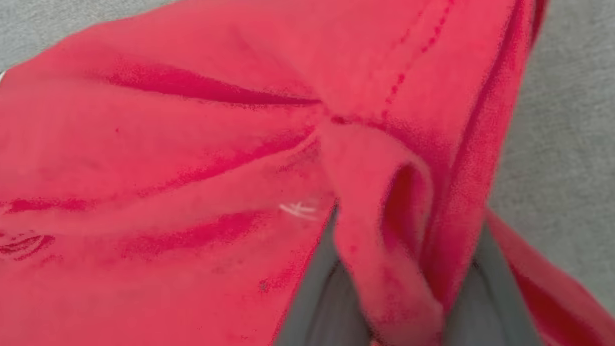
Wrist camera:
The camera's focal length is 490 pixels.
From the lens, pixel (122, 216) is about 19.7 cm away.
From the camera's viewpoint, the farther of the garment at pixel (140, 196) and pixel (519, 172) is the garment at pixel (140, 196).
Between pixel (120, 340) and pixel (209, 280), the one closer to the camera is pixel (209, 280).
